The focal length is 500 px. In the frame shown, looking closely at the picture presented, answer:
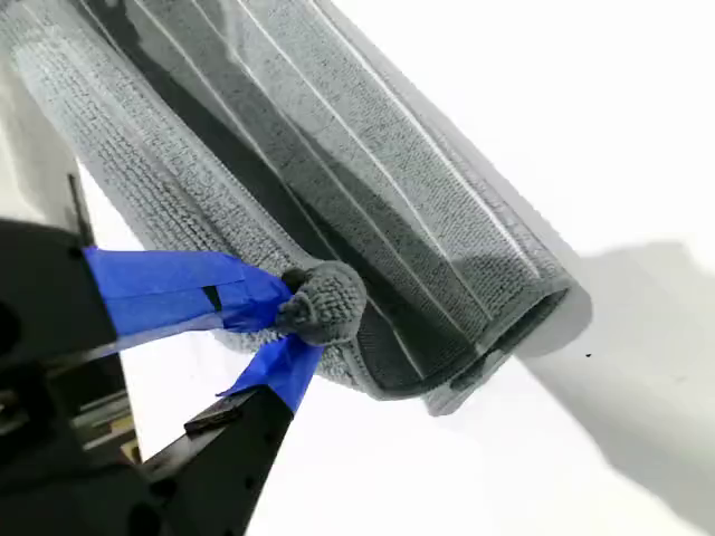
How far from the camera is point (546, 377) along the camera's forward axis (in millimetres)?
176

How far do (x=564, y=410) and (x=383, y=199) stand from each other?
0.323 ft

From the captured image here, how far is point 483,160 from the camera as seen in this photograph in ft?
0.56

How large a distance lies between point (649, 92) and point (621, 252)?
1.75 inches

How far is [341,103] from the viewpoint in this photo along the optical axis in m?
0.20

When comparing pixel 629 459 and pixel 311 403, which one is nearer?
pixel 629 459

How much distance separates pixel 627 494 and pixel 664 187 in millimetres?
103

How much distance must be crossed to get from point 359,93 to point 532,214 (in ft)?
0.26

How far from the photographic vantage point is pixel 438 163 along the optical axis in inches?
6.93

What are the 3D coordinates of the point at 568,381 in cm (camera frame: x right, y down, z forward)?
(7.1, 3.9, 17.1)

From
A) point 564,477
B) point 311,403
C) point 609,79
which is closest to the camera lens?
point 609,79

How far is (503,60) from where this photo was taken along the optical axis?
0.507 ft

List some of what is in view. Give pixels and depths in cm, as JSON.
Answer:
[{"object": "towel", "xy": [369, 190], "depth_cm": 19.1}]

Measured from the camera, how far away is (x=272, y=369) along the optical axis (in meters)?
0.12

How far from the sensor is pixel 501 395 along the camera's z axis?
19.2cm

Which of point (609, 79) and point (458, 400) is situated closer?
point (609, 79)

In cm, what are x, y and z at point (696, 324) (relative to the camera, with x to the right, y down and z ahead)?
(9.3, 1.6, 13.9)

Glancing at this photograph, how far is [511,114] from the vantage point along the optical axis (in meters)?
0.16
